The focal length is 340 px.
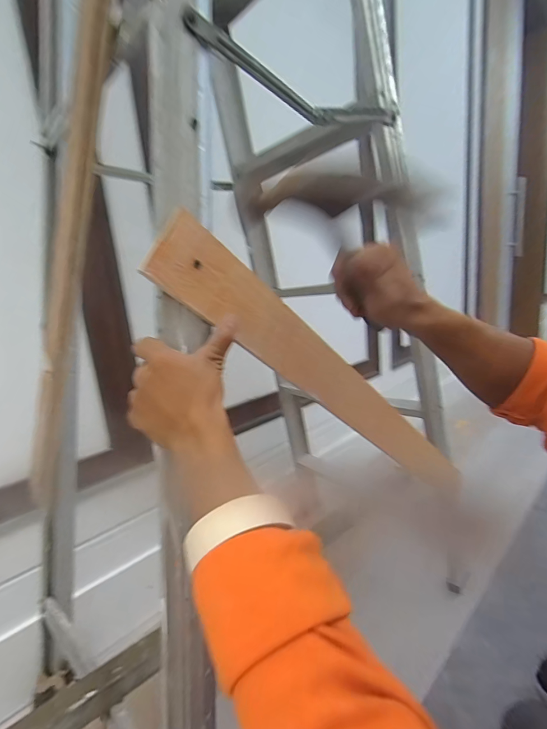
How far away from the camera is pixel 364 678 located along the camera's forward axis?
0.182 meters

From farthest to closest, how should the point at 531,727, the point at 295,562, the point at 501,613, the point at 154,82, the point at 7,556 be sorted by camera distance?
the point at 501,613 → the point at 7,556 → the point at 531,727 → the point at 154,82 → the point at 295,562

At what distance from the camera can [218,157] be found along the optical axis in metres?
0.776

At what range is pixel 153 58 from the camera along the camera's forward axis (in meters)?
0.306

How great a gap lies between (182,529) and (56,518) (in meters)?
0.525

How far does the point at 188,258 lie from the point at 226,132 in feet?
1.982

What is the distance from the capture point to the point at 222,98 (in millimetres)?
730

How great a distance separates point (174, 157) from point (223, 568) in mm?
346

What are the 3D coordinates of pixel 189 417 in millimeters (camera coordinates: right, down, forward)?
(-74, 47, 300)

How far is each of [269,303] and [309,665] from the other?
31.5cm

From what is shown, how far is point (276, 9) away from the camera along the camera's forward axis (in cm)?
65.3

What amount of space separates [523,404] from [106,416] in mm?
807

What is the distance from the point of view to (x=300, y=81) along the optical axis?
33.51 inches

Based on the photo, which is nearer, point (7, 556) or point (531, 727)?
point (531, 727)

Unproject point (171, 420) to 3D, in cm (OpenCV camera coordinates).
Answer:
(-9.1, 5.0, 30.2)

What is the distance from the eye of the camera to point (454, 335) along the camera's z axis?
0.347 m

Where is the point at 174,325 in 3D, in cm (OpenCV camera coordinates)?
(-9.8, -3.9, 33.7)

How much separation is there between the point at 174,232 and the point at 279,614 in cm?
30.5

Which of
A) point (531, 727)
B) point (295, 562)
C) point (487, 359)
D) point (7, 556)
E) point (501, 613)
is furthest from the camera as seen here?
point (501, 613)

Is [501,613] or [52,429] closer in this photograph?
[52,429]

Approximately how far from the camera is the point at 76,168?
424 millimetres

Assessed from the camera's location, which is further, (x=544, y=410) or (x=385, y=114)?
(x=385, y=114)

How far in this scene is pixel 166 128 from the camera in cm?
31.6
